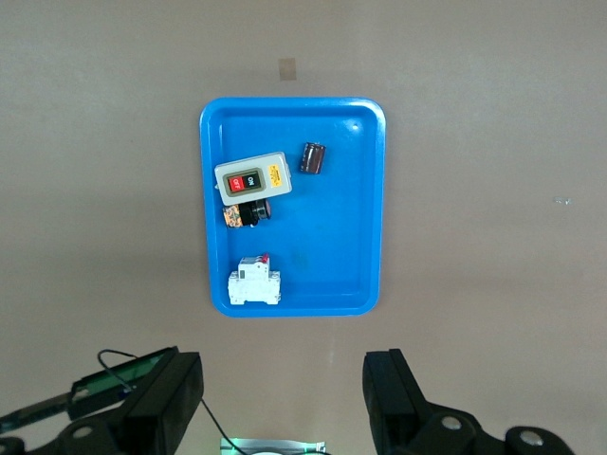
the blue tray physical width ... 26.2 centimeters
